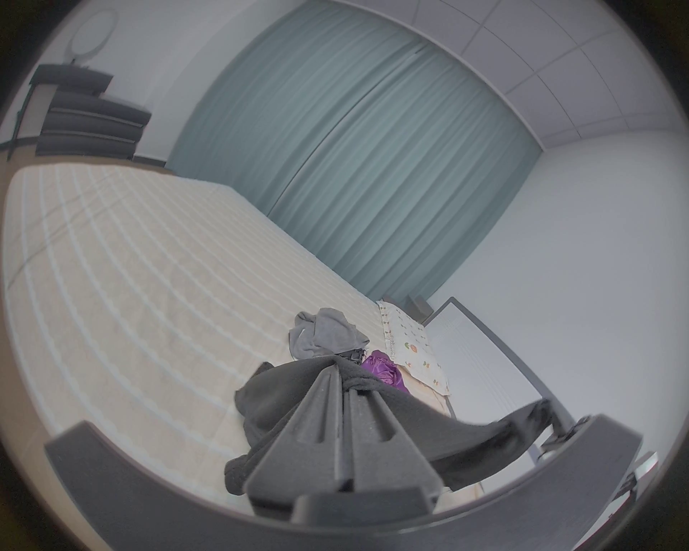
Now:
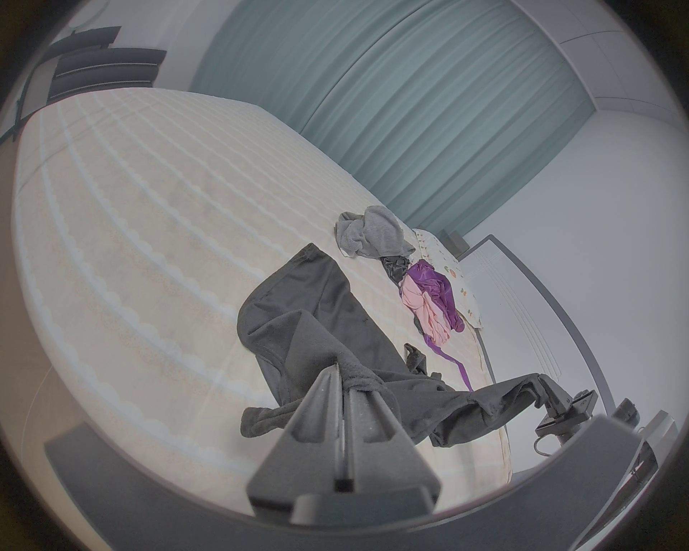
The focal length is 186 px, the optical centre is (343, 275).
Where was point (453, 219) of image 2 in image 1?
[416, 285]
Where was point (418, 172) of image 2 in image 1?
[378, 246]
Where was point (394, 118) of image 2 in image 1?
[354, 198]
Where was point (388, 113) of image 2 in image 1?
[348, 194]
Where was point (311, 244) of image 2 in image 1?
[265, 363]
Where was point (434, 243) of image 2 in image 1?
[396, 316]
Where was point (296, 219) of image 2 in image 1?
[251, 334]
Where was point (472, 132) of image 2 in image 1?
[426, 204]
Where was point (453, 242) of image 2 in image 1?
[417, 307]
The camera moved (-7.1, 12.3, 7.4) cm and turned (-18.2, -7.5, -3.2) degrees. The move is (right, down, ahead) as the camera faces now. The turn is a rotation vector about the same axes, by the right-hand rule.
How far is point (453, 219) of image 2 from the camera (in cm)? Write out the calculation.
In image 1: (416, 285)
Lens distortion: too large to triangulate
Depth by eye ≈ 152.9 cm
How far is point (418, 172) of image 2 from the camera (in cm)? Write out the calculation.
In image 1: (378, 246)
Lens distortion: too large to triangulate
Depth by eye ≈ 134.5 cm
